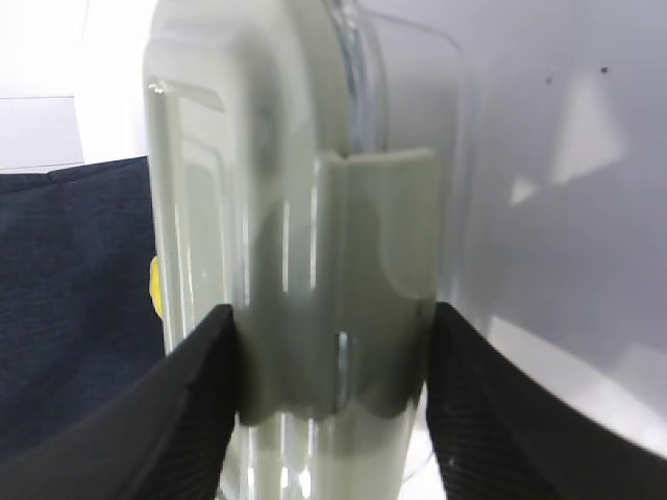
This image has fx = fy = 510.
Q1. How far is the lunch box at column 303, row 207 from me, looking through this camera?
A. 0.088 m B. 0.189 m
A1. A

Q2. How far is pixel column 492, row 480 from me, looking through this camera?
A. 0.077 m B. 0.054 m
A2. A

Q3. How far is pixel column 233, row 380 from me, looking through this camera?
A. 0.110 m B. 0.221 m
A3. A

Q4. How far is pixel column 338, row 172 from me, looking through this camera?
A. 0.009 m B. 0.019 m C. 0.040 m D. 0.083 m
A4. D

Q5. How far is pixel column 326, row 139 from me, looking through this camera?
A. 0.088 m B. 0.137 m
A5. A

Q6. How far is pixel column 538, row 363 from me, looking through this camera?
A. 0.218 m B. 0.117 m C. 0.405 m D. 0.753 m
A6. B

